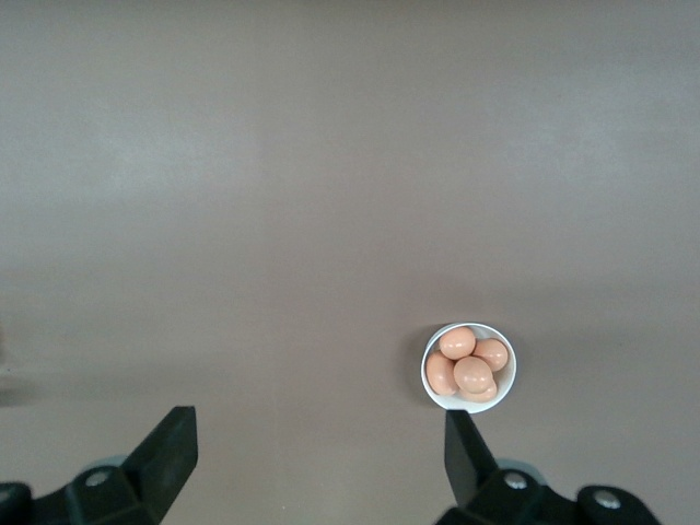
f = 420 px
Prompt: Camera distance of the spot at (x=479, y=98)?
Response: 51.9 cm

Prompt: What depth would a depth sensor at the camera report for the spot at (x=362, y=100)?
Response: 52.2 cm

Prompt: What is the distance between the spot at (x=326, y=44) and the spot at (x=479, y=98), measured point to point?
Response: 19.9 cm

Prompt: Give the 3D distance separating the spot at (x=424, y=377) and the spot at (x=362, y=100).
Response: 35.5 cm

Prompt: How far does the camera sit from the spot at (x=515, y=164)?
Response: 53.0 cm

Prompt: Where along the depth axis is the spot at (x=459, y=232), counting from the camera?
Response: 54.2 cm

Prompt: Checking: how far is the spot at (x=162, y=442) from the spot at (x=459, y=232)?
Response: 47.1 cm

